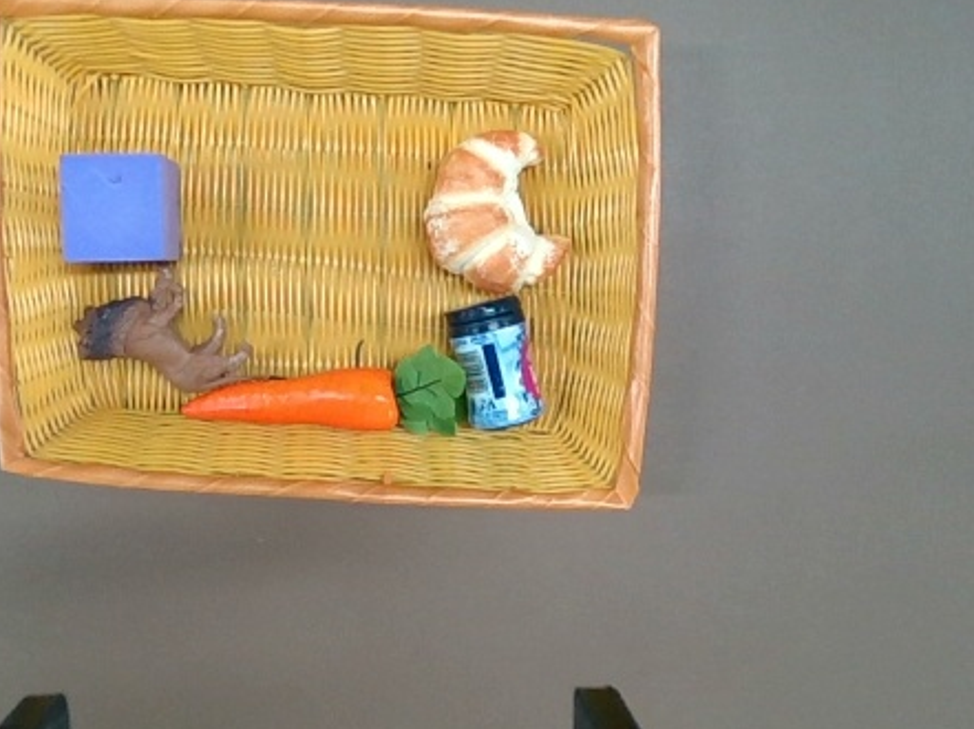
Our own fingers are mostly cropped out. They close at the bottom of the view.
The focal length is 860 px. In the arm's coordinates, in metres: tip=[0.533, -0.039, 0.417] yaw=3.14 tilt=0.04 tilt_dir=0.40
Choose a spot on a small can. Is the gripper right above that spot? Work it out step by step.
Small can: at (489, 332)
Spot straight below the gripper: (384, 407)
Offset right in the picture ≈ 0.064 m
Offset up in the picture ≈ 0.047 m
Picture right, in the arm's axes = (cos(yaw), sin(yaw)) = (cos(3.14), sin(3.14)) = (-1.000, 0.002)
Picture up, in the arm's axes = (-sin(yaw), cos(yaw)) = (-0.002, -1.000)
Move = offset right × picture right + offset up × picture up = 0.064 × (-1.000, 0.002) + 0.047 × (-0.002, -1.000) = (-0.064, -0.047) m
Target = tip + move = (0.533, -0.039) + (-0.064, -0.047) = (0.469, -0.086) m
Length of the move = √((-0.064)² + (-0.047)²) = 0.079 m
Lined up (within 0.02 m)? 0.079 ≥ 0.02, so no
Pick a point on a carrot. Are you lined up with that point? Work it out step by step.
Carrot: at (350, 398)
Spot straight below the gripper: (384, 407)
Offset right in the picture ≈ -0.022 m
Offset up in the picture ≈ 0.005 m
Picture right, in the arm's axes = (cos(yaw), sin(yaw)) = (cos(3.14), sin(3.14)) = (-1.000, 0.002)
Picture up, in the arm's axes = (-sin(yaw), cos(yaw)) = (-0.002, -1.000)
Move = offset right × picture right + offset up × picture up = -0.022 × (-1.000, 0.002) + 0.005 × (-0.002, -1.000) = (0.022, -0.005) m
Target = tip + move = (0.533, -0.039) + (0.022, -0.005) = (0.555, -0.044) m
Length of the move = √(0.022² + (-0.005)²) = 0.023 m
Lined up (within 0.02 m)? 0.023 ≥ 0.02, so no
